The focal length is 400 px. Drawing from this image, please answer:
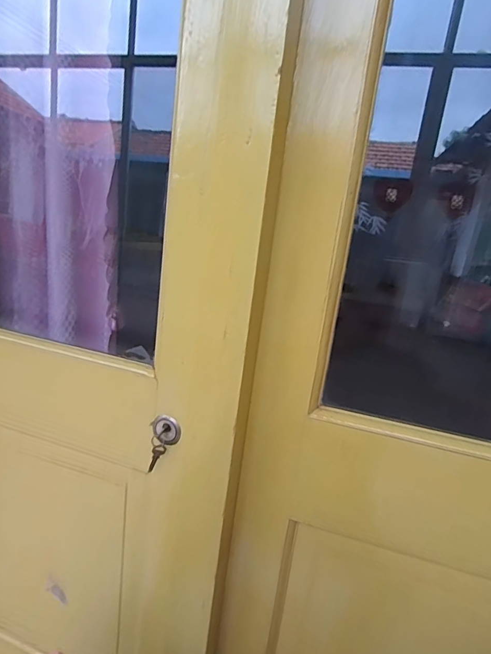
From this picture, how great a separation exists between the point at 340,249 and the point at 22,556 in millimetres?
966

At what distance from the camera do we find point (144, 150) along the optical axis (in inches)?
33.59

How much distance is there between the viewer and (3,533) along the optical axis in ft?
2.90

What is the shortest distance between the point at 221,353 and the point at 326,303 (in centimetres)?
14.0

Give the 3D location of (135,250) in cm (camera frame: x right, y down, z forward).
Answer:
(-25.3, -17.6, 91.7)

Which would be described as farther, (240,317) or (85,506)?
(85,506)

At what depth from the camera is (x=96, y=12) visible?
76.3 cm

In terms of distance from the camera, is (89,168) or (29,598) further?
(29,598)

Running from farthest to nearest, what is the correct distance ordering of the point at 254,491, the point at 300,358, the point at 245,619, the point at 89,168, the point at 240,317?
the point at 89,168 → the point at 245,619 → the point at 254,491 → the point at 300,358 → the point at 240,317

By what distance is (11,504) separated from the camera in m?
0.87

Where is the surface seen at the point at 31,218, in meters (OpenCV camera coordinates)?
(-0.443, -0.225, 0.826)

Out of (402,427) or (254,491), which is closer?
(402,427)

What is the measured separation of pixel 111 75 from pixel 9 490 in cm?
87.8

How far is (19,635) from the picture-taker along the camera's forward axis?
2.969ft

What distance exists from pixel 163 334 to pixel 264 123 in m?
0.30

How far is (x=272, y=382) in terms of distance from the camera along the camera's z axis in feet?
1.70

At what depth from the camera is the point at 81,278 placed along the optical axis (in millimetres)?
862

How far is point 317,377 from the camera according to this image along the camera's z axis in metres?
0.51

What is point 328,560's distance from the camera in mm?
940

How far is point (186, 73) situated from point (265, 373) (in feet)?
1.25

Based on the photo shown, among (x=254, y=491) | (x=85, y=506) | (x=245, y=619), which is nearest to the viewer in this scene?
(x=254, y=491)

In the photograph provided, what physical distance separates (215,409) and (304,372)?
0.12m

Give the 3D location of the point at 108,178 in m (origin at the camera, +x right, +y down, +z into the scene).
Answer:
(-0.289, -0.314, 0.842)
